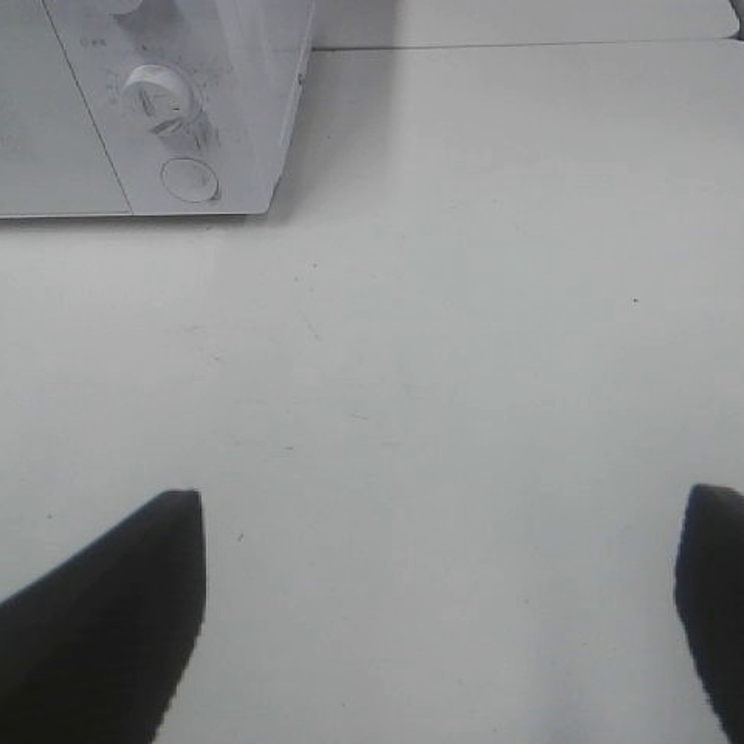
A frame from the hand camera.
**Which side should I shove the round button at column 188, row 179 from, left or right, so it slides out of the frame across the more distant side edge?**
left

**Which direction, right or left, would you tug the microwave at column 92, row 107 to get it nearer the middle of the image?**
right

